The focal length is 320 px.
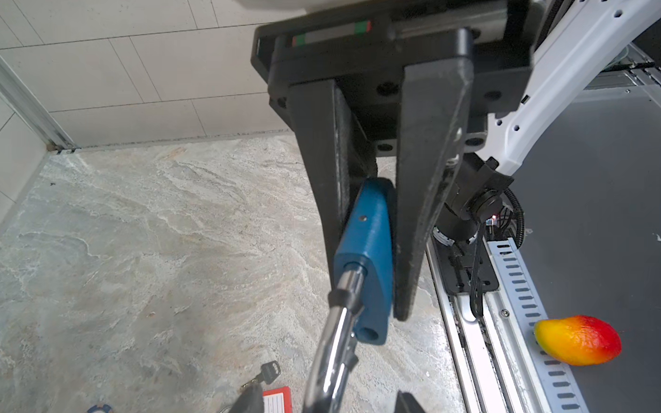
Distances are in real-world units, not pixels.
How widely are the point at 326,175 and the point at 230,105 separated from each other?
0.630 meters

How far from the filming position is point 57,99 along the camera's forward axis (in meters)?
0.636

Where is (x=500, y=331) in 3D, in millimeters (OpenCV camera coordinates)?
(217, 151, 400)

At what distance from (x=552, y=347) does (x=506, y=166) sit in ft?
0.664

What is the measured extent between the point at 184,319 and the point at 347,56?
17.06 inches

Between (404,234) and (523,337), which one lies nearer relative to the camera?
(404,234)

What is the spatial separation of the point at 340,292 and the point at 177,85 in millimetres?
672

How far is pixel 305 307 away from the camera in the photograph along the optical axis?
0.437 metres

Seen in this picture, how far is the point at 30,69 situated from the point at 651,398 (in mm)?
1045

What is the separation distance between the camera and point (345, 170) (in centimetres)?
11.6

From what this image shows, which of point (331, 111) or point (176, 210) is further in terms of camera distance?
point (176, 210)

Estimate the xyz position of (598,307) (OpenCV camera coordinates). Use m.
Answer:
(0.351, 0.125, 0.412)

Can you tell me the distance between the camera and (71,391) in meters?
0.388

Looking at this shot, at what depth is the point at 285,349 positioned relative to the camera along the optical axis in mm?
405

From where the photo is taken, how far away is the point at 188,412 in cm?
36.7

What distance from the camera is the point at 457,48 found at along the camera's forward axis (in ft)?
0.325

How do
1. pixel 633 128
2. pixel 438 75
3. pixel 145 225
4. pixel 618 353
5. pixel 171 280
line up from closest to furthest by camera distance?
pixel 438 75
pixel 618 353
pixel 171 280
pixel 145 225
pixel 633 128

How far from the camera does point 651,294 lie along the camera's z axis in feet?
1.374

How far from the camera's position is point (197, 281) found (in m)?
0.468

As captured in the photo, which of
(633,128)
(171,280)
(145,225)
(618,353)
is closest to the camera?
(618,353)

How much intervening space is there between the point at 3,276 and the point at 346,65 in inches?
26.18

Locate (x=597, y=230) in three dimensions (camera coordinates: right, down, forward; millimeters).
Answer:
(402, 35, 479)

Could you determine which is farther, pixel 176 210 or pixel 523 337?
pixel 176 210
